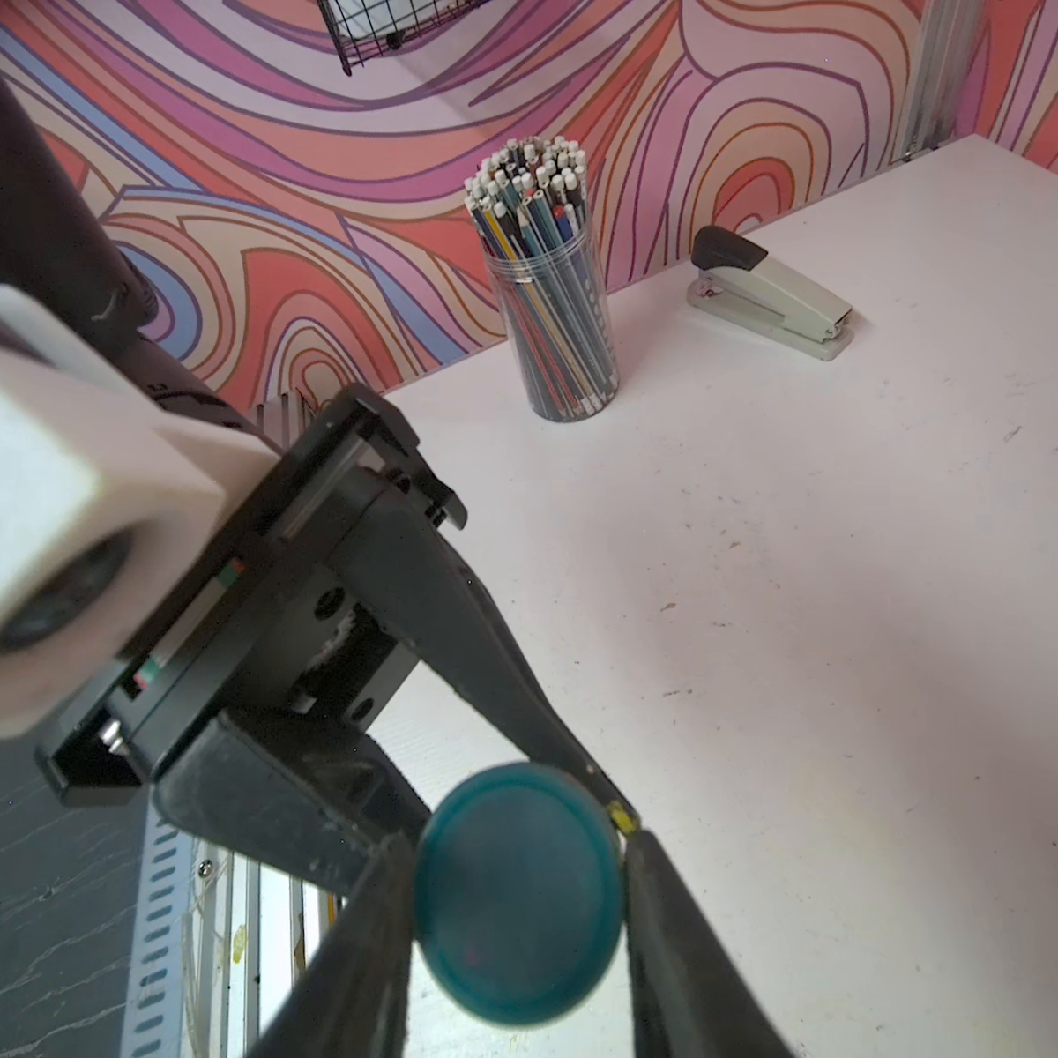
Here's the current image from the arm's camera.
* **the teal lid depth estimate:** 91 mm.
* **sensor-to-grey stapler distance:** 498 mm.
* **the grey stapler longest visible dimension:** 143 mm.
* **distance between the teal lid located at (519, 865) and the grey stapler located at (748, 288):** 507 mm.
